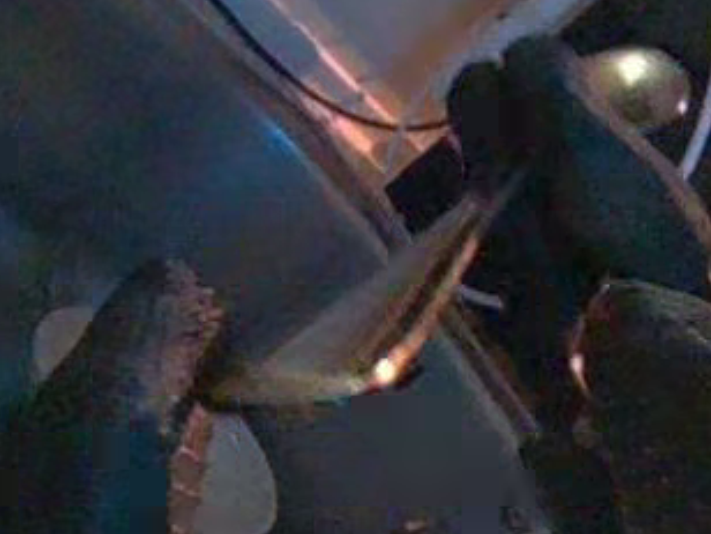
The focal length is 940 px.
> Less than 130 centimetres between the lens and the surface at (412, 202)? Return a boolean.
True
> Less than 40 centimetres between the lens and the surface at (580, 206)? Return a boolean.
True
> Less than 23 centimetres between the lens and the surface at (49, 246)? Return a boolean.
False
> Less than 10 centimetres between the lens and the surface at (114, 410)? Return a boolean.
True
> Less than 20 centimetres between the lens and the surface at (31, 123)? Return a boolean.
False
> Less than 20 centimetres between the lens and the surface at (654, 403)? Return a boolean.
True
